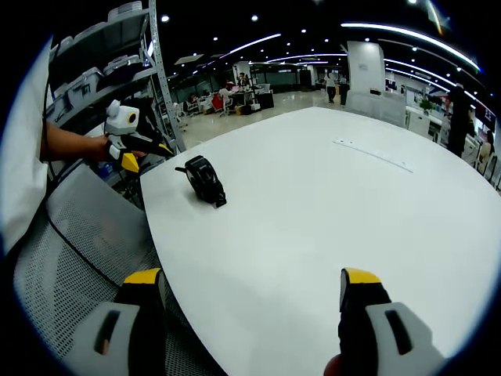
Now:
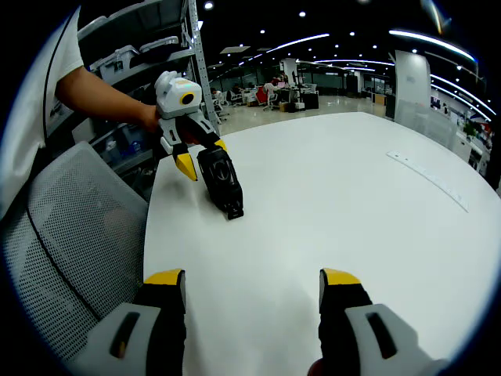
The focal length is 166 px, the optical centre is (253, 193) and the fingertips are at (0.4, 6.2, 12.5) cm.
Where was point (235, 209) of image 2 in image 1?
[221, 199]
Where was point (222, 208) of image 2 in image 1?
[209, 201]
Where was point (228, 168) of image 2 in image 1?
[211, 170]
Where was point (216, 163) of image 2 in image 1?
[201, 168]
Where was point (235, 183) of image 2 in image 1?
[216, 181]
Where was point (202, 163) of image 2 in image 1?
[190, 169]
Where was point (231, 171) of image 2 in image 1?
[213, 172]
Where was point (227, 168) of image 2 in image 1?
[210, 170]
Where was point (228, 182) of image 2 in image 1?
[212, 180]
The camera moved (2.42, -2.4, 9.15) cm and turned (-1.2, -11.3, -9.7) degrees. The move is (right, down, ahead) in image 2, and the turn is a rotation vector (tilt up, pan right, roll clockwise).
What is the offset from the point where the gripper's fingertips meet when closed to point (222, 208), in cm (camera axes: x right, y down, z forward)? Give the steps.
In image 1: (209, 201)
Lens distortion: small
Without the rotation = (209, 201) rotated by (1.2, 11.3, 9.7) degrees = (242, 193)
Disparity in x = 242 − 222 = 20 px
Pixels from centre = 242 − 253 = -11 px
Depth = (focal length × move right − pixels from centre × move ahead) ÷ disparity = (166 × 2.42 − (-11) × 9.15) ÷ 20 = (401.72 − (-100.65)) ÷ 20 = 502.37 ÷ 20 = 25.1 cm
Right of the camera = (x − centre x) × depth ÷ focal length = (222 − 253) × 25.1 ÷ 166 = -4.7 cm
Down from the camera = (y − centre y) × depth ÷ focal length = (208 − 193) × 25.1 ÷ 166 = 2.3 cm
Offset = (right, down, depth) − fingertips = (-4.7, 2.3, 25.1) − (0.4, 6.2, 12.5) = (-5.1, -3.9, 12.6) cm
Between the fingers? no
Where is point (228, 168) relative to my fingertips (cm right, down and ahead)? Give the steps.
In image 1: (211, 170)
Lens distortion: too large to triangulate
Depth ≈ 22.9 cm
Right of the camera ≈ -3.5 cm
Down from the camera ≈ -3.6 cm
Offset = (right, down, depth) − fingertips = (-3.5, -3.6, 22.9) − (0.4, 6.2, 12.5) = (-3.9, -9.8, 10.4) cm
Between the fingers? no
